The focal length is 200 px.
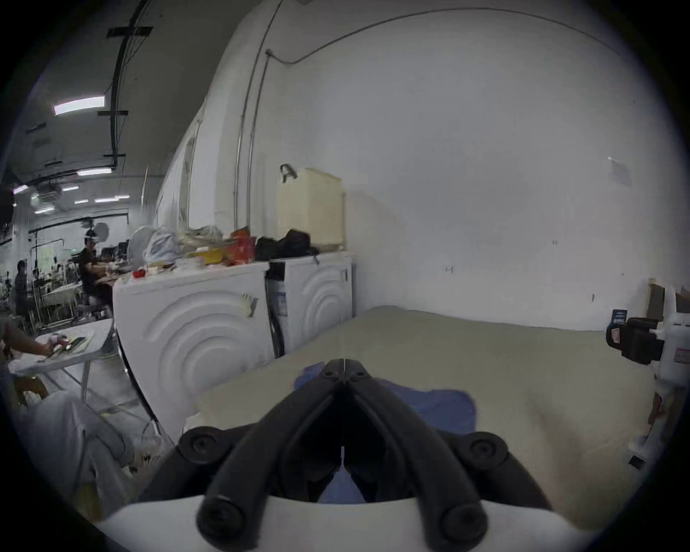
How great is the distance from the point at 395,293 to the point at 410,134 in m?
1.032

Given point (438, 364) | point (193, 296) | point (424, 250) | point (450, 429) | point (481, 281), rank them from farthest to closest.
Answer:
point (424, 250), point (481, 281), point (438, 364), point (193, 296), point (450, 429)

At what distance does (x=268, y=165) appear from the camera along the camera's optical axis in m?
1.607

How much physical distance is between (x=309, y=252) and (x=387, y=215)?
0.571 metres

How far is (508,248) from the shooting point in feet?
2.834

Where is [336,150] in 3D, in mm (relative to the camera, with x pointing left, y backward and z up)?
(68, -1350, 958)

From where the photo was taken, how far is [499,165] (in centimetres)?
79.9

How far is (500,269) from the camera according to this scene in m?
0.905

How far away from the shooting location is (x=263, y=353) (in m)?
0.746

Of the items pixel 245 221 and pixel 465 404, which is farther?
pixel 245 221

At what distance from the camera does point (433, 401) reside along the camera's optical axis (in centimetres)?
42.7

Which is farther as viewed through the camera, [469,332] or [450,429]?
[469,332]

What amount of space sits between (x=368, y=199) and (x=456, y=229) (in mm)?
595

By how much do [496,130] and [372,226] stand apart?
1019 millimetres

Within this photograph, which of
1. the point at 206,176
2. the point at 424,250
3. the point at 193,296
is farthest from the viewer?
the point at 206,176

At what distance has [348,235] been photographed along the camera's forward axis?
1.420 meters

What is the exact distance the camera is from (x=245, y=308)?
673 millimetres

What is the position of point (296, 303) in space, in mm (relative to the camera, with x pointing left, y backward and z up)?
(220, -894, -120)

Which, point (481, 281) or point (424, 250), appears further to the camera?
point (424, 250)

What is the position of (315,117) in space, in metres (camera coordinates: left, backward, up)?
(0.258, -1.398, 1.378)

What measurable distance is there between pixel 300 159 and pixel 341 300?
1267 millimetres

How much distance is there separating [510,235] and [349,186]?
107.6cm

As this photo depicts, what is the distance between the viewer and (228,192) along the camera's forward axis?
1359 mm
